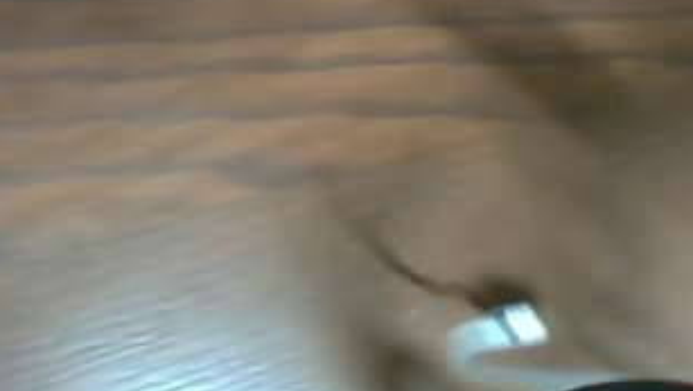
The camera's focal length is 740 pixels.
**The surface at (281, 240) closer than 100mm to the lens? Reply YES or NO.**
NO

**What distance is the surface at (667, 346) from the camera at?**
about 289mm

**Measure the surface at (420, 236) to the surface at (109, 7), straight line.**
about 117mm

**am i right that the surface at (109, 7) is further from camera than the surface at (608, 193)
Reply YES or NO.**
NO

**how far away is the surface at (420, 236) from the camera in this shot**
about 252mm

